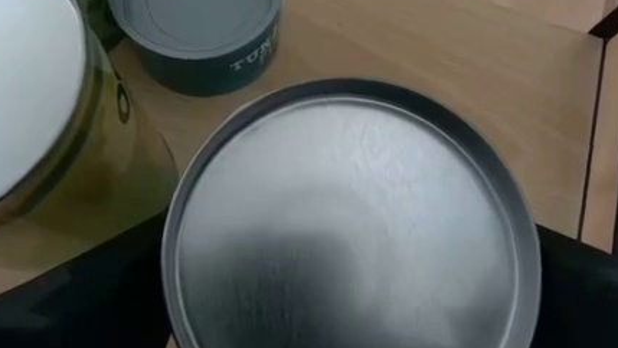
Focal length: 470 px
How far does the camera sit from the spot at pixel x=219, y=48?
I'd say 17.3 centimeters.
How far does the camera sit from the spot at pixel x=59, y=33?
I'd say 9.2 centimeters.
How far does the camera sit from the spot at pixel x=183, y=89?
I'd say 19.1 centimeters.
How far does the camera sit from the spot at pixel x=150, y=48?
I'd say 16.7 centimeters.
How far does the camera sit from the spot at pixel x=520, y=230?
I'd say 8.6 centimeters.
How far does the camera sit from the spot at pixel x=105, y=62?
I'd say 10.7 centimeters.
